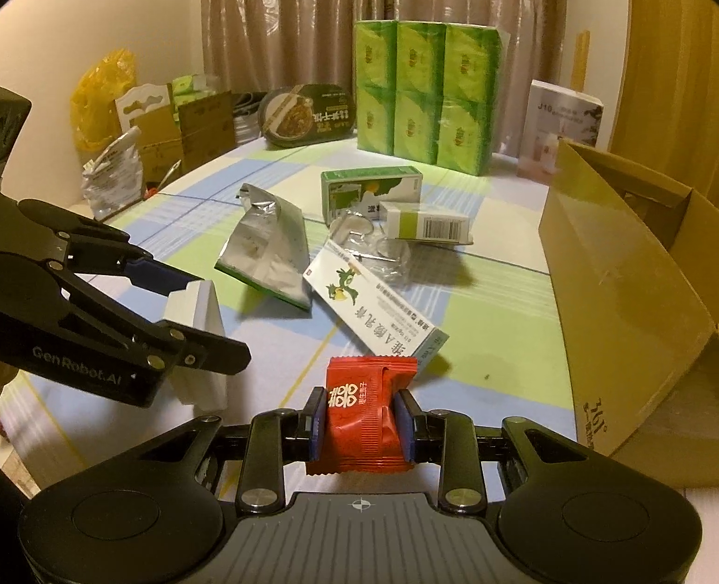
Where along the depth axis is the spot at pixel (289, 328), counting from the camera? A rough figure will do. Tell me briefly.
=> Estimated at 10 inches.
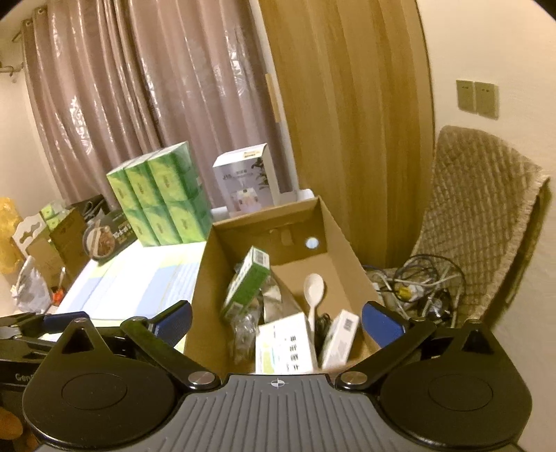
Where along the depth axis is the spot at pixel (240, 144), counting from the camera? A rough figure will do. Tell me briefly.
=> Estimated at 59 inches.
